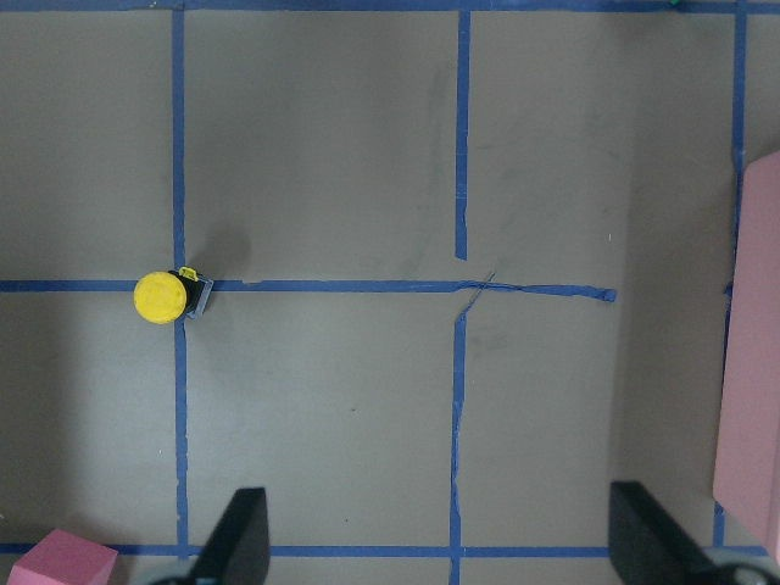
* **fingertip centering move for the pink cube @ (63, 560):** left: 0.287 m, down: 0.194 m
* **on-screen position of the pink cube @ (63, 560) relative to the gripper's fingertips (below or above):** below
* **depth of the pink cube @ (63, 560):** 0.467 m
